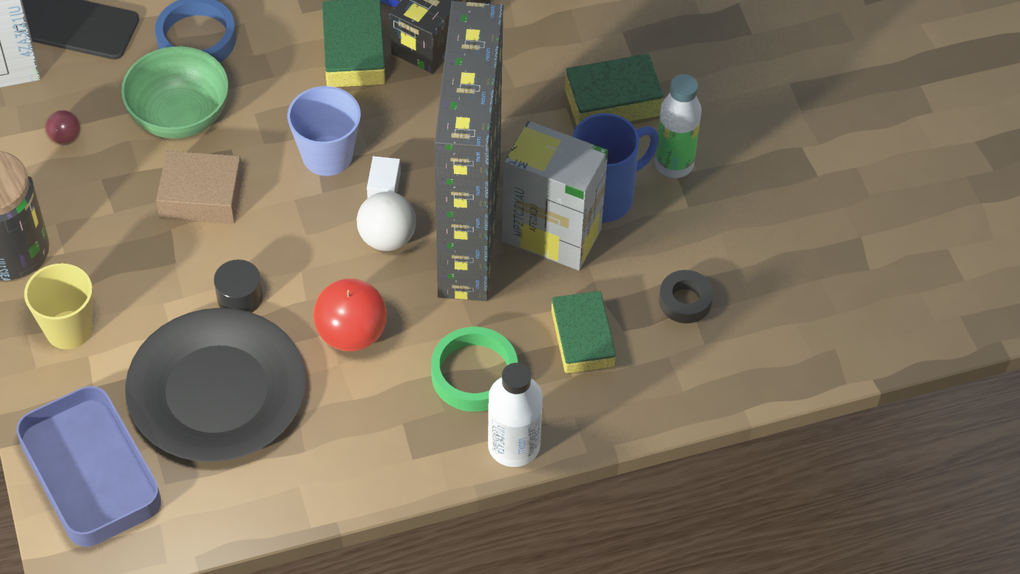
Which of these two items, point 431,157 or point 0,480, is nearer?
point 431,157

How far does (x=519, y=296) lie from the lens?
8.167 feet

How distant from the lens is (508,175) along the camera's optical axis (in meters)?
2.420

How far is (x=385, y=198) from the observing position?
248.0 cm

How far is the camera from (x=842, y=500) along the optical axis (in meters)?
3.176

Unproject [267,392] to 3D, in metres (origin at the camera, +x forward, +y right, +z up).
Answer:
(2.410, -0.262, -0.114)

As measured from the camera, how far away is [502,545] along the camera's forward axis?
3.128 m

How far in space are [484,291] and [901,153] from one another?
1.745 ft

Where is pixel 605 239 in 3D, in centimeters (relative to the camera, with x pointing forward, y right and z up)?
(253.4, 10.8, 5.4)

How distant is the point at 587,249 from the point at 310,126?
1.174 feet

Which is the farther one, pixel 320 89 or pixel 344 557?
pixel 344 557

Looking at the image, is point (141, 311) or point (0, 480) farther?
point (0, 480)

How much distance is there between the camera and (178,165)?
2538mm

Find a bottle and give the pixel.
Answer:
(678, 128)

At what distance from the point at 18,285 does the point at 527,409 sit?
0.616 m

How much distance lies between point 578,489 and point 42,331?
0.979 meters

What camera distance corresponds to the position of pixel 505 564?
10.210ft

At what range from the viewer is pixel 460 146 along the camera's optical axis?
7.380 feet
